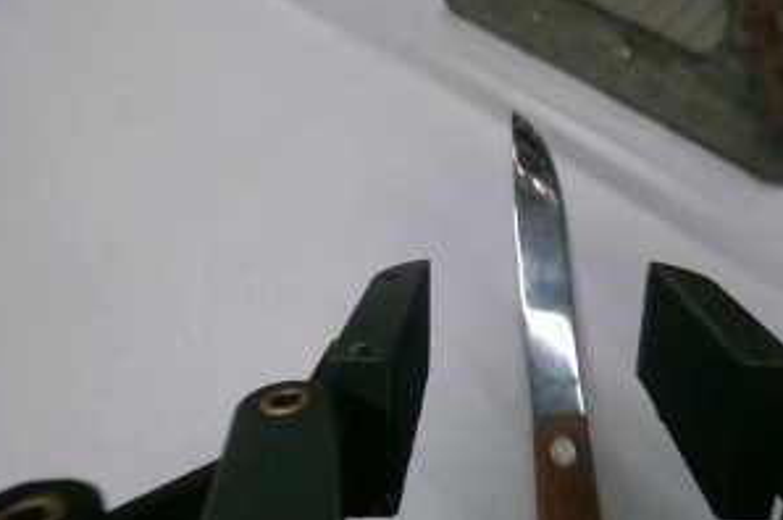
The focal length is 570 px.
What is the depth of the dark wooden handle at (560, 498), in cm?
13.8
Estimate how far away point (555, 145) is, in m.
0.190
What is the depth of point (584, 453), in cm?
13.8
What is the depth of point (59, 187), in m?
0.202
